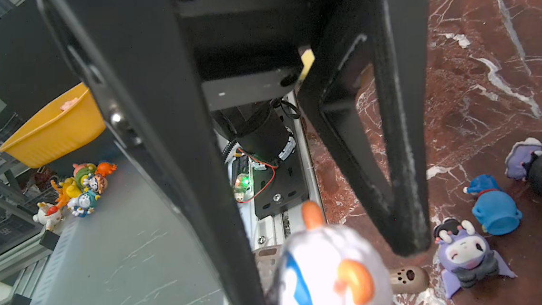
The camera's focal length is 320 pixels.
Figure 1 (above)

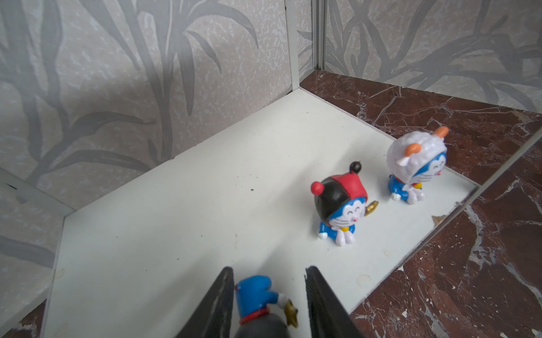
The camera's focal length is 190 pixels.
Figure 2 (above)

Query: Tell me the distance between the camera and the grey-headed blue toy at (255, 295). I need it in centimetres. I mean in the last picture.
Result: around 9.3 centimetres
